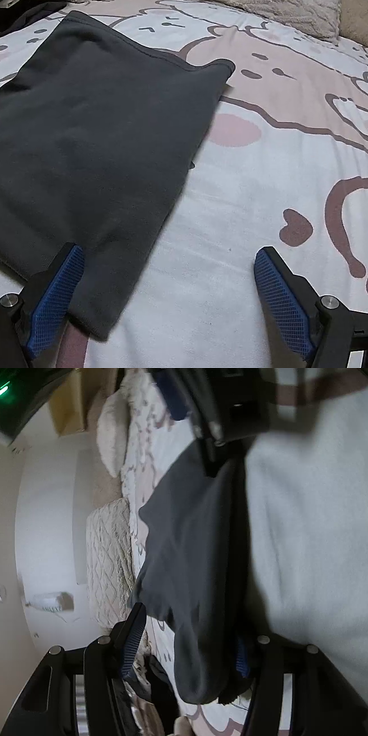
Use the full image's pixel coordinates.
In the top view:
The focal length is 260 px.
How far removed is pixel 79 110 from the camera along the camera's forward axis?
0.546 feet

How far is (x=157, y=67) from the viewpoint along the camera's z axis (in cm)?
22.0

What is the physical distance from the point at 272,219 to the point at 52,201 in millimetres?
119

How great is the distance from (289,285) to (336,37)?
807 millimetres

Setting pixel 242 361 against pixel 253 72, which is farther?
pixel 253 72

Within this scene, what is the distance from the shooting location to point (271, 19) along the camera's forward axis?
1.922 ft

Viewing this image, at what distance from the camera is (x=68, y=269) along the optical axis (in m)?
0.090

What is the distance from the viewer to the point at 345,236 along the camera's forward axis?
13.2 centimetres

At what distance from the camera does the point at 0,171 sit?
0.419 feet

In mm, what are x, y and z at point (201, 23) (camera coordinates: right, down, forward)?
(36, -303, 419)

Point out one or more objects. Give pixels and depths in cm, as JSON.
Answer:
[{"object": "dark grey folded garment", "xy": [68, 144], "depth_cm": 14.5}, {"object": "bed", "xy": [293, 186], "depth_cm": 15.5}]

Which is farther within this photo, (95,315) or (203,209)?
(203,209)

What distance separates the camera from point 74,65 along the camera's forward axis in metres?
0.191

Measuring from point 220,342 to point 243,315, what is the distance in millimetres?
16

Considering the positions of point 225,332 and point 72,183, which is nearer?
point 225,332

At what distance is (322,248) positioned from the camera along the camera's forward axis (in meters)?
0.125

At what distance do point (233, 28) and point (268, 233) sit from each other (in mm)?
435

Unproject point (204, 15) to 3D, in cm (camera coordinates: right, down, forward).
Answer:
(4.8, -36.4, 47.2)
